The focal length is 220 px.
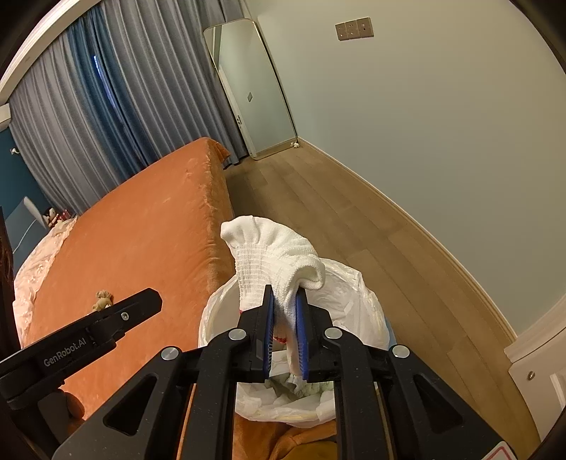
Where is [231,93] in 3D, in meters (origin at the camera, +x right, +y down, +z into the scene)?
(-0.475, -1.301, 1.637)

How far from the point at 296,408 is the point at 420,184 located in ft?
2.990

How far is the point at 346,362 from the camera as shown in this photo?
0.064 meters

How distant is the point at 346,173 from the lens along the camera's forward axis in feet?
4.529

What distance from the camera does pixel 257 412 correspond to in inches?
7.69

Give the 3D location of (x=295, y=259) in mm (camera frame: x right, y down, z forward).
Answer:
(6, 12, 118)

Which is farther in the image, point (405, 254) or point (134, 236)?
point (405, 254)

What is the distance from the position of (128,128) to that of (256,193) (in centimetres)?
140.2

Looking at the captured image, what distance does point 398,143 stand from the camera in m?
0.797

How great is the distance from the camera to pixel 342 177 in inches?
55.77

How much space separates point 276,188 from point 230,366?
1.522 m

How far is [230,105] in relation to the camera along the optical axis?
1.711 metres

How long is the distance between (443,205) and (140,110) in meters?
2.277

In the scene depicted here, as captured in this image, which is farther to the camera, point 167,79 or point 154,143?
point 154,143

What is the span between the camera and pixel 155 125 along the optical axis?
155.4cm

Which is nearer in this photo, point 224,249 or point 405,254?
point 224,249

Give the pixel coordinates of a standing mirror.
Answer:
[251, 88]

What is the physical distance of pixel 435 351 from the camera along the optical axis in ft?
1.837
